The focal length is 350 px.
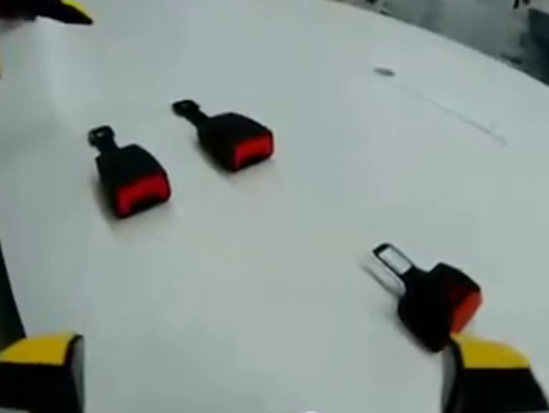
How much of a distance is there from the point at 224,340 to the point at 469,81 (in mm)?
703

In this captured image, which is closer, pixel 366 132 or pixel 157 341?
pixel 157 341

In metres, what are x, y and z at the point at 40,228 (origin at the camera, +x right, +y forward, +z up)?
(-0.190, 0.242, -0.020)

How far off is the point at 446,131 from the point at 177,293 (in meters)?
0.40

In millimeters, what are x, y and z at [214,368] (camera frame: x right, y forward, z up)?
(-33, 184, -93)

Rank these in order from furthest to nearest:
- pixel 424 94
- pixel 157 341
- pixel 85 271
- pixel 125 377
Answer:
pixel 424 94, pixel 85 271, pixel 157 341, pixel 125 377

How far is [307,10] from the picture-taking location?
0.95 m

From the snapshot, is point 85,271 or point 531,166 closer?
point 85,271

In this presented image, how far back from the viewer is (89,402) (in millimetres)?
155

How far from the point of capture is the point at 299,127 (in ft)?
1.28

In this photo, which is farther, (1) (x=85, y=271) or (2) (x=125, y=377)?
(1) (x=85, y=271)

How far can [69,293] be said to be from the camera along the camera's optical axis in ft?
0.67

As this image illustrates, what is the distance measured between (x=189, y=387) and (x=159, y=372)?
0.064ft

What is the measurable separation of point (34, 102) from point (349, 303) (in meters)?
0.48

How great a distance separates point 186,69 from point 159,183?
310 millimetres

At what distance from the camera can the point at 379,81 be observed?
537 millimetres

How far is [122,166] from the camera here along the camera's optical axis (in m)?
0.26

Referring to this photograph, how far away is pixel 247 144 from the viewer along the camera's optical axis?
1.011ft

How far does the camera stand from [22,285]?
0.20m

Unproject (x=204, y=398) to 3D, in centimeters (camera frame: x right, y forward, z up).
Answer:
(-3.6, 17.0, -10.6)

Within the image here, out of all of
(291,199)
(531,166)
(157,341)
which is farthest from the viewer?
(531,166)

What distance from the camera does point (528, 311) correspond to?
22.3 cm

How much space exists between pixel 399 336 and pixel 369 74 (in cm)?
47.2
